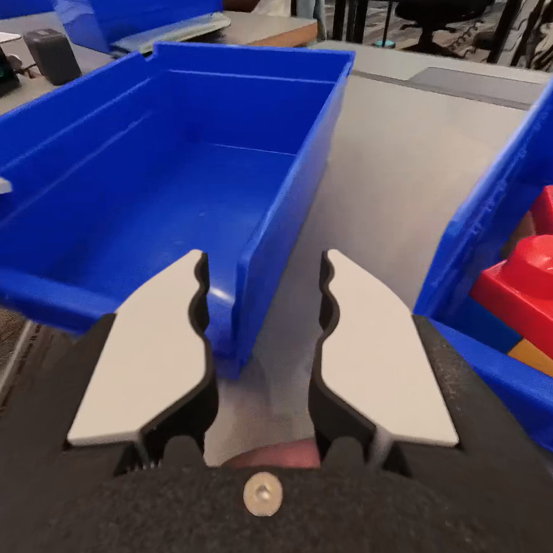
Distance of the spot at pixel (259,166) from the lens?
About 34.4 centimeters
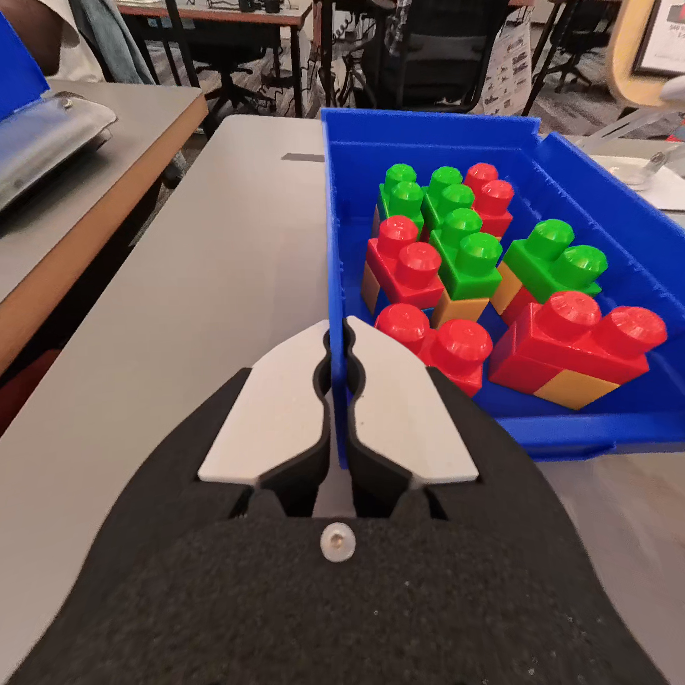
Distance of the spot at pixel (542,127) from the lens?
About 265.9 centimeters
